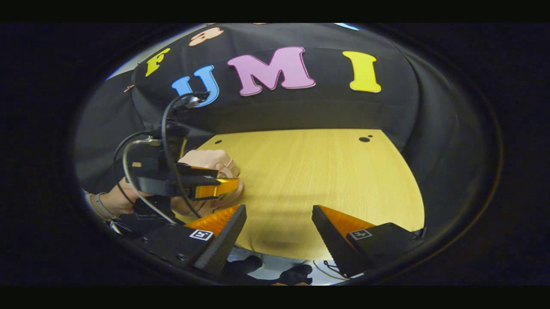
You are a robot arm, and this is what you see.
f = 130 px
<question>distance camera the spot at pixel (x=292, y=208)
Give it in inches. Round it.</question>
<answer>13 inches</answer>
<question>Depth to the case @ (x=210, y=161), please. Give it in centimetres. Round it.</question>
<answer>38 centimetres</answer>
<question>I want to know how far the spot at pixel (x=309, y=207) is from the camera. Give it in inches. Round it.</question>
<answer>13 inches</answer>
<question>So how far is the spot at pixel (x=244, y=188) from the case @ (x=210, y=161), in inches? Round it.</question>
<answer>6 inches</answer>
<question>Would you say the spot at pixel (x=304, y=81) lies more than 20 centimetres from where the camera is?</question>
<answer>yes</answer>
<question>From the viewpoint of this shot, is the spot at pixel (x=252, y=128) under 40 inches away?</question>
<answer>yes</answer>
